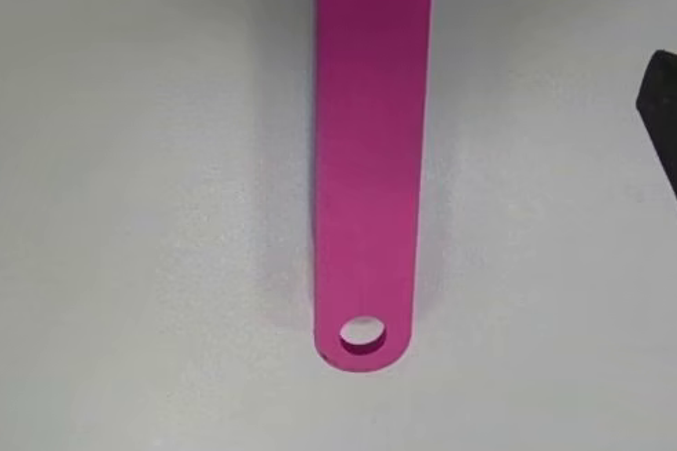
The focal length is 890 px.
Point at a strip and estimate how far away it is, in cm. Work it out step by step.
Position in the image: (375, 15)
Opposite edges: (316, 16), (430, 20)
Size in pixels = √((430 − 316)² + (20 − 16)²) = 114 px
True size ≈ 2.0 cm
Depth = focal length × true size / size in pixels = 890 × 2.0 / 114 = 15.6 cm
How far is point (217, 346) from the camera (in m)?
0.194
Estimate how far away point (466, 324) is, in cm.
19.4
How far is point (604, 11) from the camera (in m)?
0.168
